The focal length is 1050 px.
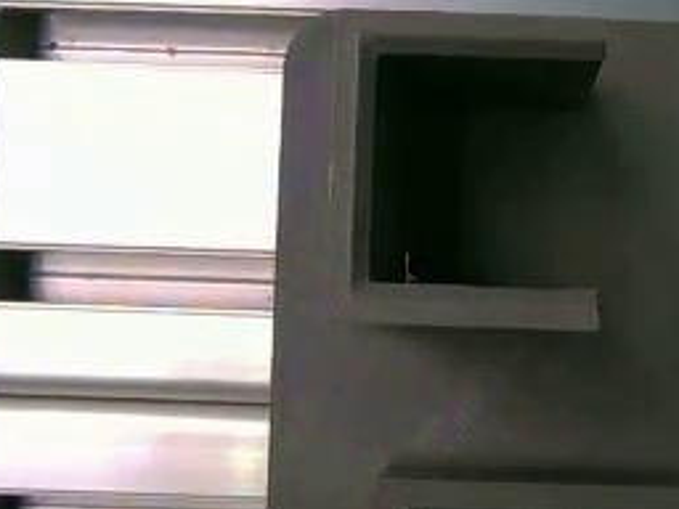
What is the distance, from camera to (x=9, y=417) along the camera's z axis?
184mm

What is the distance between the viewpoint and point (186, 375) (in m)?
0.18

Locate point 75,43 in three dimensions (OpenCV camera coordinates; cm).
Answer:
(-4.3, -3.5, 18.5)

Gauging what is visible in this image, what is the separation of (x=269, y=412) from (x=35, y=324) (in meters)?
0.04

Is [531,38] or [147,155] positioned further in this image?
[147,155]

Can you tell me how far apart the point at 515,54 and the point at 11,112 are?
92mm

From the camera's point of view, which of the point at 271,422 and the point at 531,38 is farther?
the point at 271,422

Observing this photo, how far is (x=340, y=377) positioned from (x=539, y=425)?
3.2cm

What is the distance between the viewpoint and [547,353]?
16.2 centimetres

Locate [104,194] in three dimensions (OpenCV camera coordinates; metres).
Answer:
(-0.038, -0.010, 0.181)

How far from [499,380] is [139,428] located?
0.06 meters

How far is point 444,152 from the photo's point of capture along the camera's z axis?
0.540 feet

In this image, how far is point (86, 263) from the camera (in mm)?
184

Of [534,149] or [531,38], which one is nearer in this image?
[531,38]

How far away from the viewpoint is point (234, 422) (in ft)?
0.58

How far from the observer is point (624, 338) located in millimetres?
161

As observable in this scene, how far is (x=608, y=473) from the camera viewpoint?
160 millimetres

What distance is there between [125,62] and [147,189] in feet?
0.07

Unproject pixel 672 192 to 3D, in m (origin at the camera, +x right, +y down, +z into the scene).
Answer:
(0.052, -0.010, 0.160)

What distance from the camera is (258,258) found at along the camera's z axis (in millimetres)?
177

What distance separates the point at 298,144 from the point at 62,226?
4.2cm
